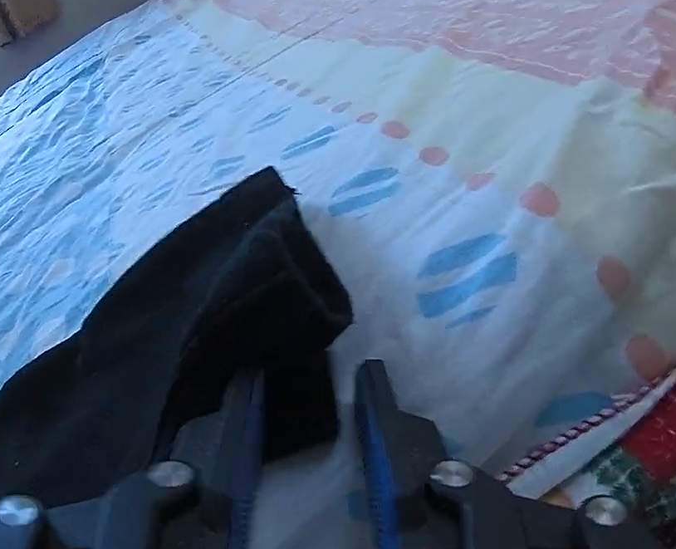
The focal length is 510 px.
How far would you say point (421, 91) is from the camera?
0.796ft

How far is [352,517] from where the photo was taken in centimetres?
11.9

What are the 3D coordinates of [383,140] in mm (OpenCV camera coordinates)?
(21, -59, 222)

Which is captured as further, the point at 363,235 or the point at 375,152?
the point at 375,152

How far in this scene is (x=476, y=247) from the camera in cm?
14.1

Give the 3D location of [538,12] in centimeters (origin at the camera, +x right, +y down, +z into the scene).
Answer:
(12.7, -15.9, 26.9)

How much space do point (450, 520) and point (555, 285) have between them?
76 millimetres

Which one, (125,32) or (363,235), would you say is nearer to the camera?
(363,235)

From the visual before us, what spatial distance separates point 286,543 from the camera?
11.8 cm

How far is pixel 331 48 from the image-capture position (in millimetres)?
404

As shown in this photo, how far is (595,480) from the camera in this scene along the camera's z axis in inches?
4.61

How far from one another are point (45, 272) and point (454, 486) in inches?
13.74

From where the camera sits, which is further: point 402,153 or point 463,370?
point 402,153

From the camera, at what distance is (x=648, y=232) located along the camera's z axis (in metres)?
0.127

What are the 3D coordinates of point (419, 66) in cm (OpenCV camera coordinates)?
(4.7, -11.6, 26.9)

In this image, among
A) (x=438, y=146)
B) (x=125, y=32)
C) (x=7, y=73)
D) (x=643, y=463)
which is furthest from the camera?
(x=7, y=73)

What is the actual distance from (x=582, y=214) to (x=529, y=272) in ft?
0.081

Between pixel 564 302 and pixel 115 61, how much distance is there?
859mm

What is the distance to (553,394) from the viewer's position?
12.6cm

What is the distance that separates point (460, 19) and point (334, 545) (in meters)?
0.314

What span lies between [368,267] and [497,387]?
0.059 meters

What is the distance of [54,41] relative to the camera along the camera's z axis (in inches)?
74.52

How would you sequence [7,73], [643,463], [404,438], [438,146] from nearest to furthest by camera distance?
[404,438]
[643,463]
[438,146]
[7,73]
